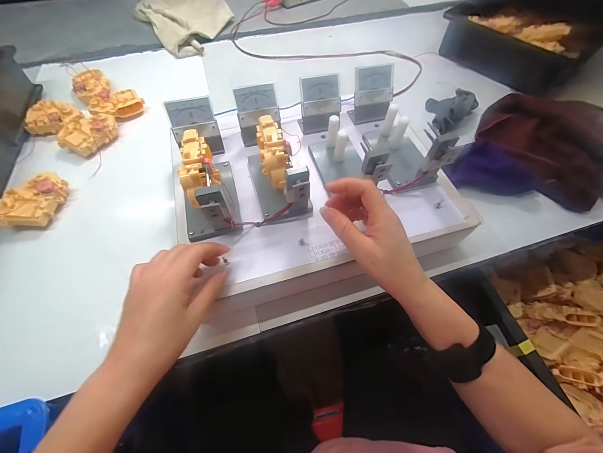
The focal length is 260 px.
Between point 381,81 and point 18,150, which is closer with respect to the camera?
point 381,81

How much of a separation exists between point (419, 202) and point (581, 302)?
532 millimetres

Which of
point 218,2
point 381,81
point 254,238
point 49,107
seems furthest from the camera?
point 218,2

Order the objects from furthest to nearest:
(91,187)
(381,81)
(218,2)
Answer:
(218,2), (91,187), (381,81)

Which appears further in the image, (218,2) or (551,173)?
(218,2)

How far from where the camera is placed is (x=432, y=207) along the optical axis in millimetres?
366

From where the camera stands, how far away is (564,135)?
470mm

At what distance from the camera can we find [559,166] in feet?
1.494

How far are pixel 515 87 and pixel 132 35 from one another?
1.038 meters

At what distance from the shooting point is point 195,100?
363 millimetres

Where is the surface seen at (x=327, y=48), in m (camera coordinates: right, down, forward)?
(0.075, -0.507, 0.734)

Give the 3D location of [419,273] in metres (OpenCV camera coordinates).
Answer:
(0.122, 0.048, 0.265)

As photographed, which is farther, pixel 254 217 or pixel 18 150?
pixel 18 150

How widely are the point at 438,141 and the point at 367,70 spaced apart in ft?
0.585

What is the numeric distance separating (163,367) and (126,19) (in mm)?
1007

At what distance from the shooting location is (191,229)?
32.7 centimetres

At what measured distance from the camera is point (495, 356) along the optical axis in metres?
0.252

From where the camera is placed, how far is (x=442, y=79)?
0.654 m

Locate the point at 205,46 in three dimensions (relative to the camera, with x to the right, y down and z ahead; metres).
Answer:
(-0.262, -0.492, 0.705)

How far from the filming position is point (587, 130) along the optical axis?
0.464 meters

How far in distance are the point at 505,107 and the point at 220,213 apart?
2.052ft

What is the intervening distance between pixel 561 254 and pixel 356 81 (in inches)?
27.26

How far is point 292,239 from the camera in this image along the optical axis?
33.9 cm
